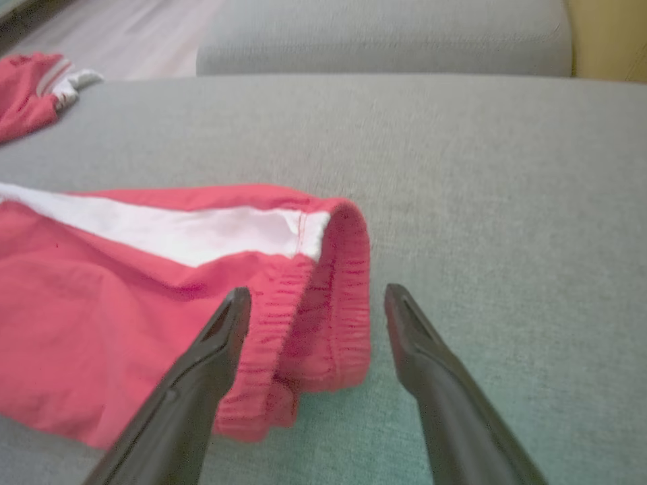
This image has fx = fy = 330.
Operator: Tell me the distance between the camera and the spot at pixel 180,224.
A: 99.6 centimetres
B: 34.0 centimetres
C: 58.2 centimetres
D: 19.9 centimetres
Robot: D
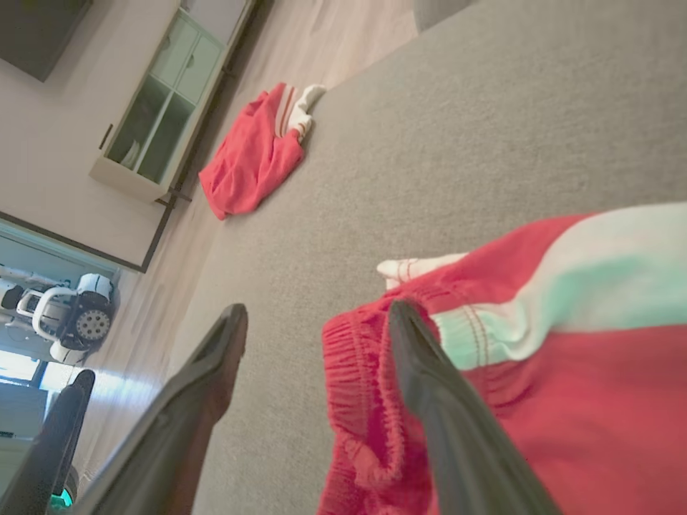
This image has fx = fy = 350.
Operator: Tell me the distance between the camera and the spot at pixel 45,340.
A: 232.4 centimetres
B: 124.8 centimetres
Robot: A
